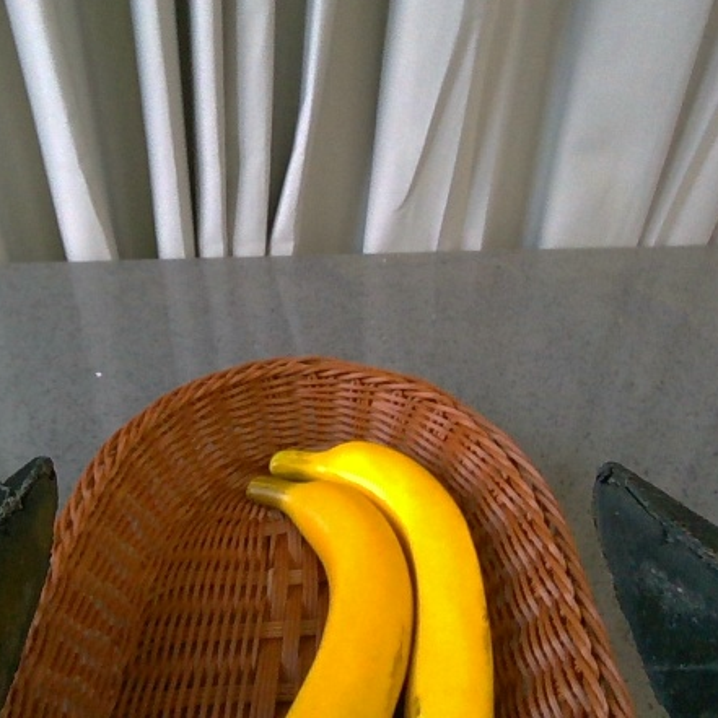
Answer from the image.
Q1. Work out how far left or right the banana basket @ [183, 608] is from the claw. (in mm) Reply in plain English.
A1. Looks like 53 millimeters to the left.

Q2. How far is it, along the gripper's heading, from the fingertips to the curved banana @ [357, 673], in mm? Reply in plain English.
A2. Roughly 74 millimeters.

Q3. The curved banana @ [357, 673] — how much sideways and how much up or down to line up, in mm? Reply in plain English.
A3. Jog 25 millimeters to the right and 168 millimeters down.

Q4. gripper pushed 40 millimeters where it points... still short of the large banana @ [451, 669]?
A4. Yes

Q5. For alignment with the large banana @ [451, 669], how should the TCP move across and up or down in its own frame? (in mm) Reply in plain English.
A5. The alignment correction needed for the large banana @ [451, 669] in the end effector's frame is 63 millimeters to the right and 173 millimeters down.

